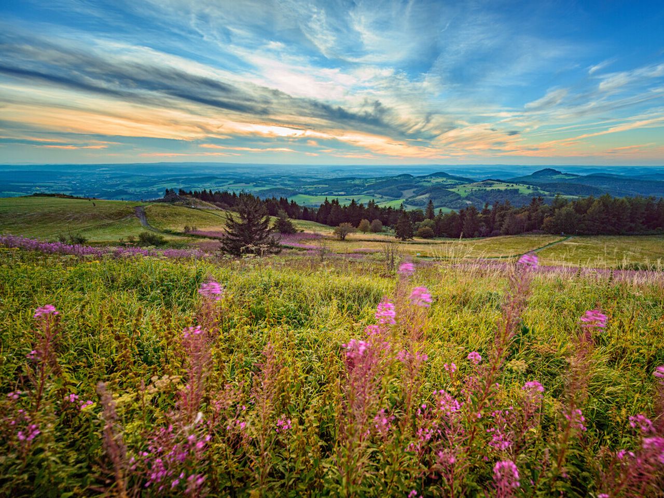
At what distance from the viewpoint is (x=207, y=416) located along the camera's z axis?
98.8 inches

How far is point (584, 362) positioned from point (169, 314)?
17.4ft

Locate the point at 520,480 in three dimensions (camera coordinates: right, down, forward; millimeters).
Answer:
(1322, 1624, 1929)

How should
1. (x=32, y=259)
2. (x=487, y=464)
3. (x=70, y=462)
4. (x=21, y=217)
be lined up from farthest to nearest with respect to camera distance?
(x=21, y=217) → (x=32, y=259) → (x=487, y=464) → (x=70, y=462)

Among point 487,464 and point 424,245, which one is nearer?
point 487,464

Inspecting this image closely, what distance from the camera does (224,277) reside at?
6805 millimetres

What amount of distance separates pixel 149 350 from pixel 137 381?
0.94m

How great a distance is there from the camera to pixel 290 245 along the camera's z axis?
1505 inches

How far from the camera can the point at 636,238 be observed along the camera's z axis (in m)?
70.0

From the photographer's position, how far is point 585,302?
6438mm

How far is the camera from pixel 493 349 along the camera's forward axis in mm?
3789

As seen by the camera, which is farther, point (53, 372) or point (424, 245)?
point (424, 245)

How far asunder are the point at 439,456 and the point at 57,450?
2.85 metres

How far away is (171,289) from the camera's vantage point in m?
6.06

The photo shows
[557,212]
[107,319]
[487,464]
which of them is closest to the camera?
[487,464]

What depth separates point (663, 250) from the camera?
2093 inches

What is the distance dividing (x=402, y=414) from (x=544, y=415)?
179cm

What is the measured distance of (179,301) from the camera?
558cm

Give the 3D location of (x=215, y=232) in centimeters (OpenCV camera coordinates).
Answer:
(-1918, -269, 4519)

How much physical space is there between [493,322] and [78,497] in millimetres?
5772

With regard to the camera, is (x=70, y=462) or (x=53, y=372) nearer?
(x=70, y=462)

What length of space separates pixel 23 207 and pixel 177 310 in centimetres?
7095

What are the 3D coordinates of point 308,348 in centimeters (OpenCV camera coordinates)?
(-36, 151, 418)
